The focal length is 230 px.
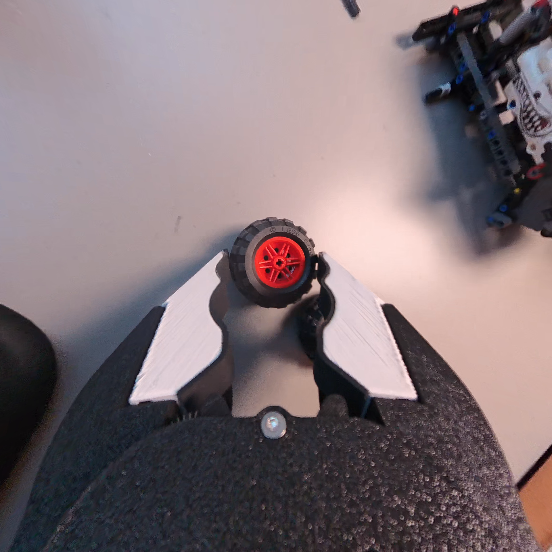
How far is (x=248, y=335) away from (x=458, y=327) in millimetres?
182

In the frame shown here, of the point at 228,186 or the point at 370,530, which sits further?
the point at 228,186

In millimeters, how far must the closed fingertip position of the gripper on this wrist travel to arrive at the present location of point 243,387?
100

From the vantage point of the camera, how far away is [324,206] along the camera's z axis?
0.17 m

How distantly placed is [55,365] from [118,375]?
12.2cm

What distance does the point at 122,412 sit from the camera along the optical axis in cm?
5.8

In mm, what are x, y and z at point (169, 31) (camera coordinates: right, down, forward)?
(-68, -157, 148)

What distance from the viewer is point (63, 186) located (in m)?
0.14

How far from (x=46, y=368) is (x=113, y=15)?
21.8cm

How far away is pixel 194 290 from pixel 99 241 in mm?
95

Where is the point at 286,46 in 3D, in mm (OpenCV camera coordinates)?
(7, -161, 163)

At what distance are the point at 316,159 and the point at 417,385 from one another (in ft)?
0.52

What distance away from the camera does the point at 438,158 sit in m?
0.19

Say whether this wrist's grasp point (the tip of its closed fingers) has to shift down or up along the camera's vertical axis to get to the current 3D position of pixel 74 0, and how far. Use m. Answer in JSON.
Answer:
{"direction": "up", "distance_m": 0.150}

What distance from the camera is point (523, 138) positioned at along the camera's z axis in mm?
181

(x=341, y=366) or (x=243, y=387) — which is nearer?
(x=341, y=366)

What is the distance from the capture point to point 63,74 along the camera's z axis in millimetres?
139

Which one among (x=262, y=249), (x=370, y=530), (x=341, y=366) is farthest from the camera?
(x=262, y=249)

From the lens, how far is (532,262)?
0.21m

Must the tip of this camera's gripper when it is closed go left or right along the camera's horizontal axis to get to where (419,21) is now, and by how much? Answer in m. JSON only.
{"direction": "right", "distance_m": 0.112}

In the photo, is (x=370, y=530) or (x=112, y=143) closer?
(x=370, y=530)

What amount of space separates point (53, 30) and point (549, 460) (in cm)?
51.5

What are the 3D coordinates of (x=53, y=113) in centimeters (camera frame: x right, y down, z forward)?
(-13.4, -9.7, 13.9)

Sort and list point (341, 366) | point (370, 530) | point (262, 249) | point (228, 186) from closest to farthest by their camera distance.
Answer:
point (370, 530)
point (341, 366)
point (262, 249)
point (228, 186)

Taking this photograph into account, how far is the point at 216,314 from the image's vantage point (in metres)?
0.10

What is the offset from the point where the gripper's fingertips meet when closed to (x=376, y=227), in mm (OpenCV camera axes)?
(80, -24, 31)

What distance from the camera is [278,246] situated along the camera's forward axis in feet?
0.46
